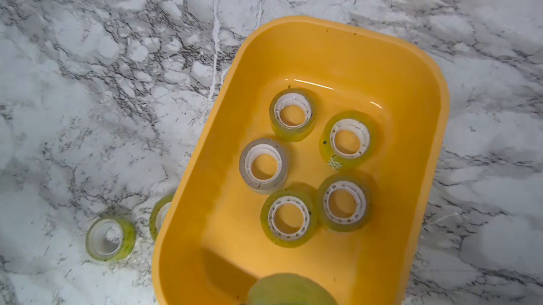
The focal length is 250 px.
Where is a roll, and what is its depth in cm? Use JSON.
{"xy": [262, 147], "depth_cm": 23.8}
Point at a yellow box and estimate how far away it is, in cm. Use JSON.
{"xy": [364, 71], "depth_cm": 22.3}
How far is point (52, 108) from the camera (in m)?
0.30
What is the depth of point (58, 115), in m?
0.30
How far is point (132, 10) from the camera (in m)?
0.33
